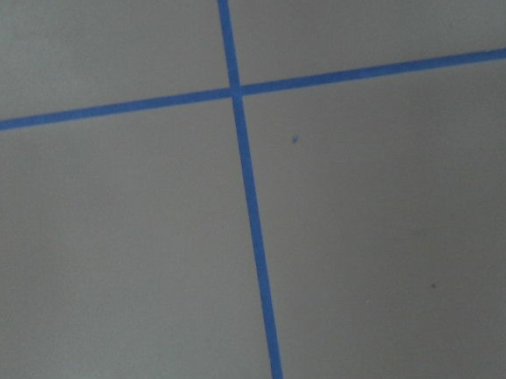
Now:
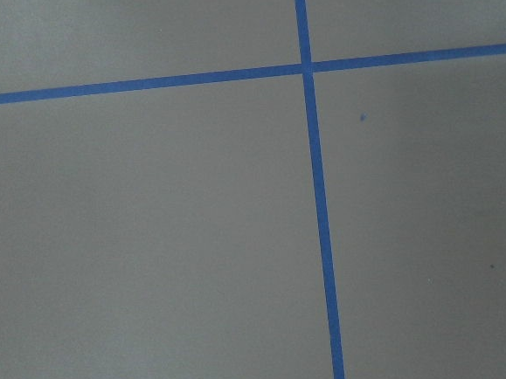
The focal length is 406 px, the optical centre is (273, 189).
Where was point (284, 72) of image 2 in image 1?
[213, 97]
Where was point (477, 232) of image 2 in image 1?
[413, 250]
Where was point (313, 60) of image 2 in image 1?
[241, 84]
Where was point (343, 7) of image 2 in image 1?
[270, 27]
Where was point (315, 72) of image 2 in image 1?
[244, 95]
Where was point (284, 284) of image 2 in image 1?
[222, 309]
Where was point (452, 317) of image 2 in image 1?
[390, 335]
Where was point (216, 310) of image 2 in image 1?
[156, 337]
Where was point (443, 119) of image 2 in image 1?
[375, 136]
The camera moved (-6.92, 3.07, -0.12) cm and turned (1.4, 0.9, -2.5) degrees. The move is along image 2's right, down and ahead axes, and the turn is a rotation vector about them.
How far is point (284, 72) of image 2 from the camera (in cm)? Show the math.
Same point in image 1: (213, 97)
Lens distortion: small
Without the rotation = (213, 97) rotated by (-1.4, -0.9, 2.5) degrees = (211, 105)
Parallax in x = 211 - 284 = -73 px
Pixels from centre = 211 - 273 = -62 px
Depth = (focal length · move right - pixels from centre · move ahead) / parallax = (406 · (-6.92) - (-62) · (-0.12)) / (-73) = (-2809.52 - 7.44) / (-73) = -2816.96 / (-73) = 38.6 cm
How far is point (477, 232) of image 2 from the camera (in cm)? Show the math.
Same point in image 1: (413, 250)
Lens distortion: small
Without the rotation = (413, 250) rotated by (-1.4, -0.9, 2.5) degrees = (403, 266)
Parallax in x = 403 - 477 = -74 px
Pixels from centre = 403 - 273 = 130 px
Depth = (focal length · move right - pixels from centre · move ahead) / parallax = (406 · (-6.92) - 130 · (-0.12)) / (-74) = (-2809.52 - (-15.6)) / (-74) = -2793.92 / (-74) = 37.8 cm
